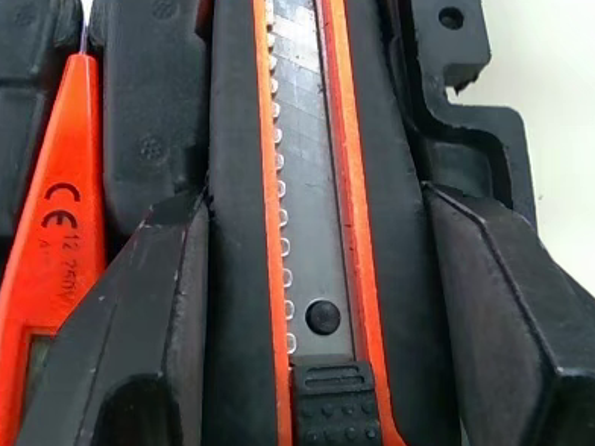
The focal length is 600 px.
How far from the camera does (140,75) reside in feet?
0.341

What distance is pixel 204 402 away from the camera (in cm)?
7.9

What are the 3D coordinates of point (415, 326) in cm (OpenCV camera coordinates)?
(1.6, 1.4, 8.6)

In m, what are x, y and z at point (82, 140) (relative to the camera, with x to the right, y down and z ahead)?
(-0.037, -0.014, 0.102)

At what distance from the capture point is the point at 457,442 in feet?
0.267

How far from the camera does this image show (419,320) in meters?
0.087

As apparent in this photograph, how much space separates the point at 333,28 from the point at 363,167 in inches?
1.00

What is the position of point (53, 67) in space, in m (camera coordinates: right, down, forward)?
(-0.045, -0.029, 0.106)

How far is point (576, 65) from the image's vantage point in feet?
0.454

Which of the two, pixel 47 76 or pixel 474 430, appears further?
pixel 47 76

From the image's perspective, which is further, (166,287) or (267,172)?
(267,172)

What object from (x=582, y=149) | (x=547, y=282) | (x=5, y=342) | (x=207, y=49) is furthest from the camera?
(x=582, y=149)

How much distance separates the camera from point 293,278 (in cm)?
9.0

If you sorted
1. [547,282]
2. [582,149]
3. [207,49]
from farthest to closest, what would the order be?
[582,149], [207,49], [547,282]

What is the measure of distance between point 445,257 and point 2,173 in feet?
0.245

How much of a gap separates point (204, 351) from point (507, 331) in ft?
0.125

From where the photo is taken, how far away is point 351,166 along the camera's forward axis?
3.66 inches

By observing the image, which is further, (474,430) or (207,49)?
(207,49)

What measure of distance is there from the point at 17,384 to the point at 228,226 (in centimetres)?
3.9

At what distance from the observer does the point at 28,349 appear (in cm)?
9.1

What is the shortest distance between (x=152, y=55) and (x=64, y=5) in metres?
0.021

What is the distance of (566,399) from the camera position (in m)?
0.061
